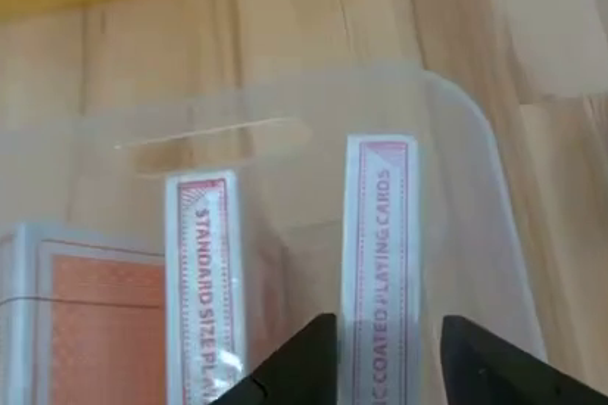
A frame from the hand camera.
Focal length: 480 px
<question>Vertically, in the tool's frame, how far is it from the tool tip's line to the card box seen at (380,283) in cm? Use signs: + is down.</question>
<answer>-1.2</answer>
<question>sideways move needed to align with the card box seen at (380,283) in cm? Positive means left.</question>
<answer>+0.3</answer>
